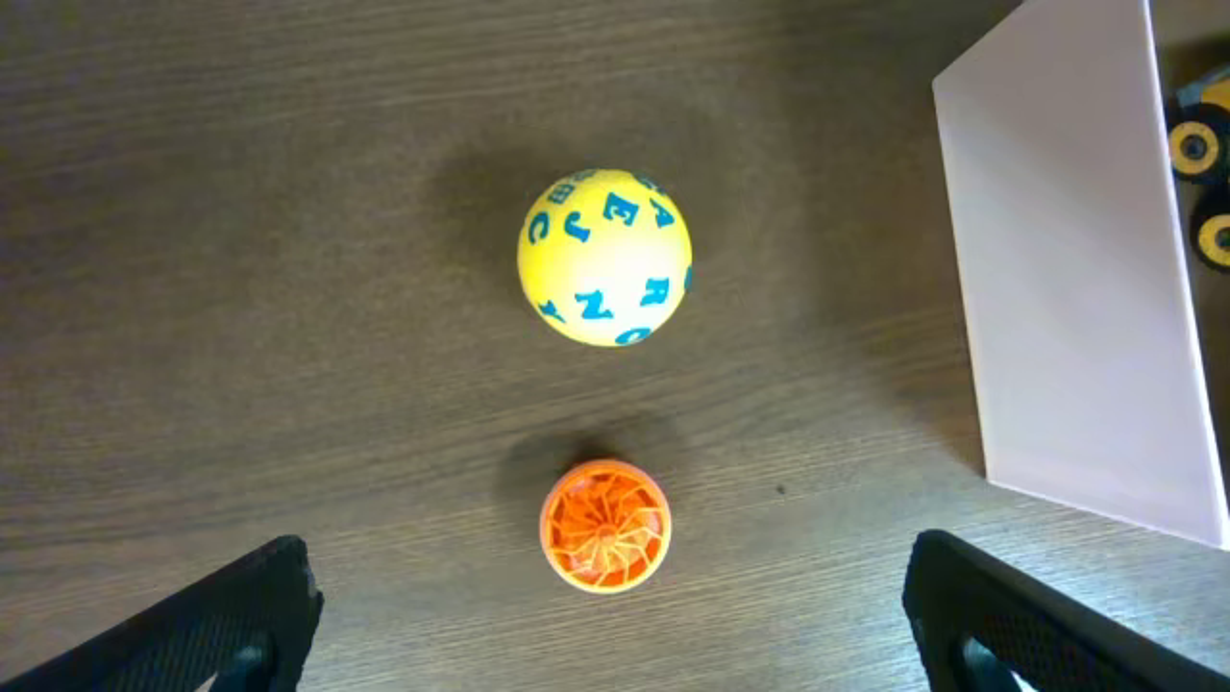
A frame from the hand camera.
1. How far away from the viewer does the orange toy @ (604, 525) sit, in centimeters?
roughly 24.0 cm
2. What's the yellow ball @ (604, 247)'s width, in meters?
roughly 0.062 m
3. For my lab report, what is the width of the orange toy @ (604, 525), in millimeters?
roughly 49 mm
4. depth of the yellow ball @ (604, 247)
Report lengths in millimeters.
roughly 210 mm
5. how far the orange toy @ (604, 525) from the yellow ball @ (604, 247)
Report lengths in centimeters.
roughly 10.7 cm
